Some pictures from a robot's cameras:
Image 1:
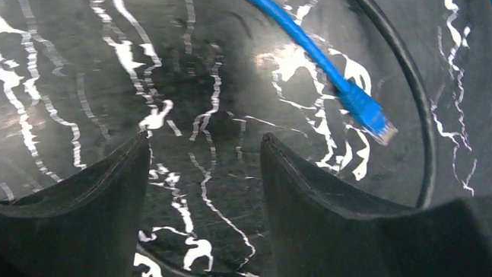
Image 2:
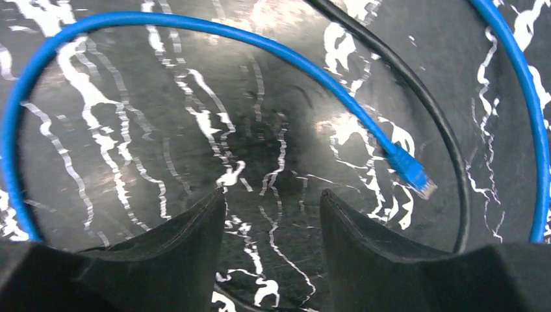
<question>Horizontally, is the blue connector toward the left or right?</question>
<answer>right</answer>
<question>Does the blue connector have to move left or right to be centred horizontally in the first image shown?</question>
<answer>left</answer>
